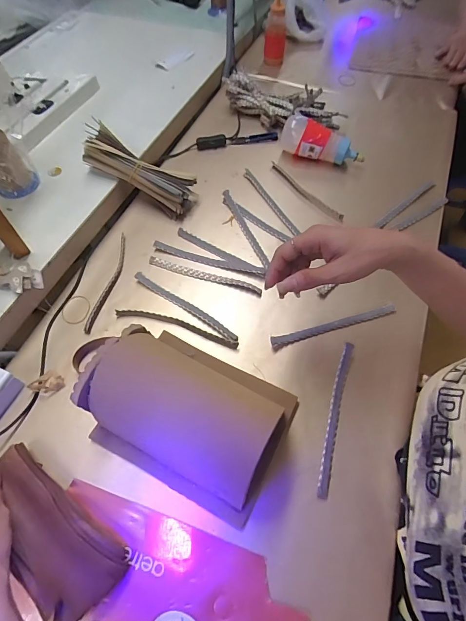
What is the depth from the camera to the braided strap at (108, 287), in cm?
55.5
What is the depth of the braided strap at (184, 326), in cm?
50.6
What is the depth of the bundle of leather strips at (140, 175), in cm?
62.0
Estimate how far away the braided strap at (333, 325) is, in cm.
50.3
